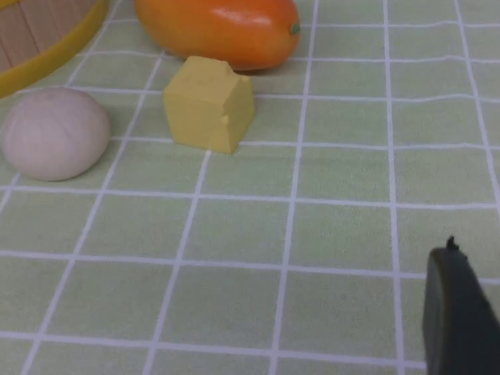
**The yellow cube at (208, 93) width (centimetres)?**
My estimate is 5.1 cm.

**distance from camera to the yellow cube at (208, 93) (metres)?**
It's 0.302 m away.

